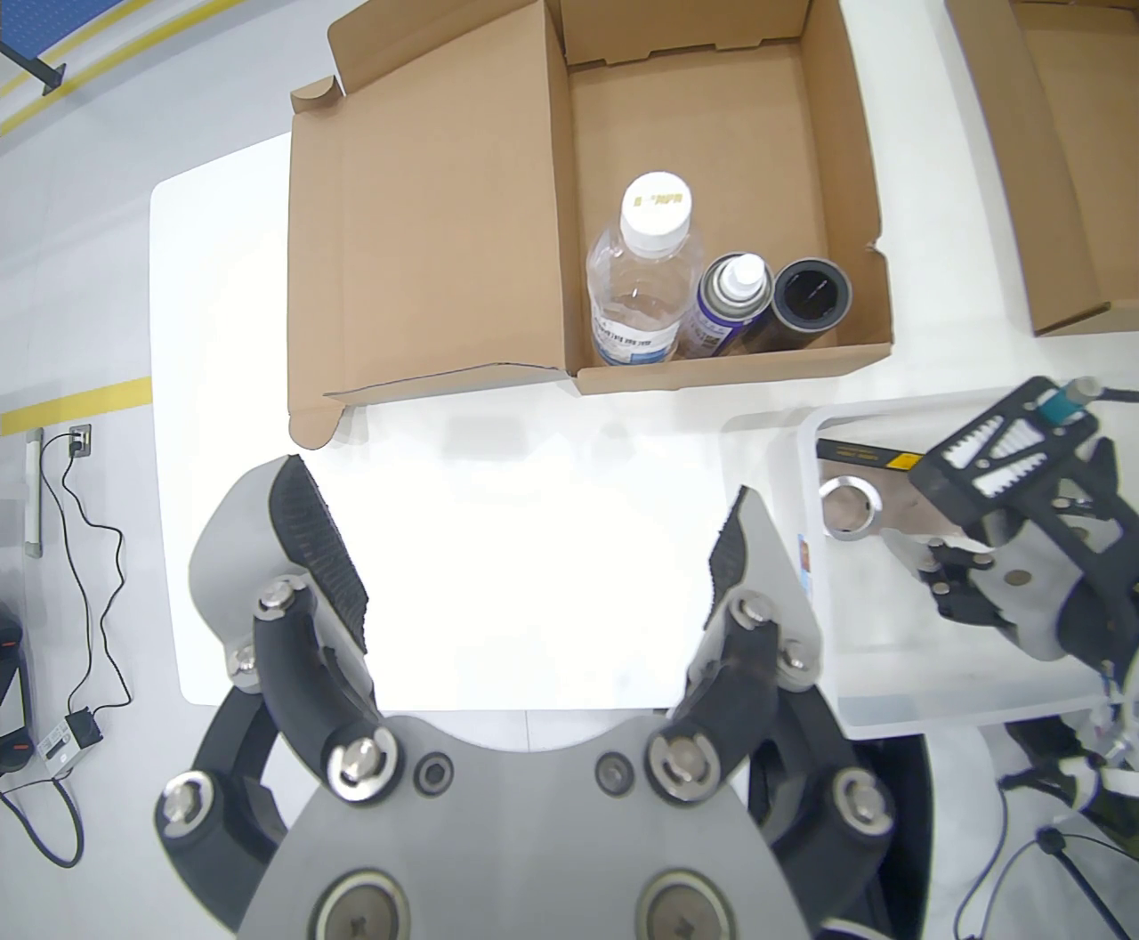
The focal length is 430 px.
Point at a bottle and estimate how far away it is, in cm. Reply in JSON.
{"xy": [646, 263], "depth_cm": 20.7}
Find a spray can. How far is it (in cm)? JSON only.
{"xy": [733, 292], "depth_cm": 24.7}
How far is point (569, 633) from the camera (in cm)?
36.9
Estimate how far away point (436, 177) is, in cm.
34.8
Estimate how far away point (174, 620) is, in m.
0.447
